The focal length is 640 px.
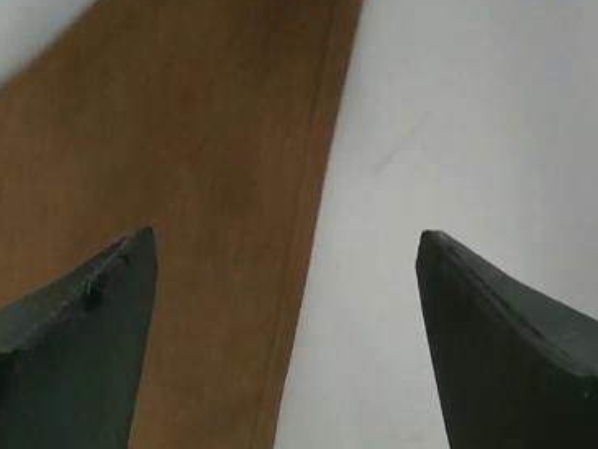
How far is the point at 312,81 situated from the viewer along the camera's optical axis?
0.26 metres

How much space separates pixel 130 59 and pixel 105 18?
0.063 ft

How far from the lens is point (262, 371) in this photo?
319mm

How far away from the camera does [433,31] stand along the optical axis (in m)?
0.26

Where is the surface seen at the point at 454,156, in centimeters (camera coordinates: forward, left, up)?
(27.3, -6.6, 2.9)

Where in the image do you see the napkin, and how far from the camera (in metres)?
(171,148), 0.277 metres

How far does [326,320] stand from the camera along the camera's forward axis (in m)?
0.31

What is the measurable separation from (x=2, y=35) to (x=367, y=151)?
0.548ft

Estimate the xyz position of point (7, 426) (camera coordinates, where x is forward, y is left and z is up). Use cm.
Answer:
(7.5, 3.3, -2.3)

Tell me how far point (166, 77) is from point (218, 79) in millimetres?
22

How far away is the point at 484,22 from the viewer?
25.2 cm

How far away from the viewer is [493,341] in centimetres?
9.6

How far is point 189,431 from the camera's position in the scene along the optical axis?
337 millimetres

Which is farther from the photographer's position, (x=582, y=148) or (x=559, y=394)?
(x=582, y=148)

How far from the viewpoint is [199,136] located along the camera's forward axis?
0.28 m

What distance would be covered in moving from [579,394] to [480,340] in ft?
0.11

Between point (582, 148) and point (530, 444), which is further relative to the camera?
point (582, 148)
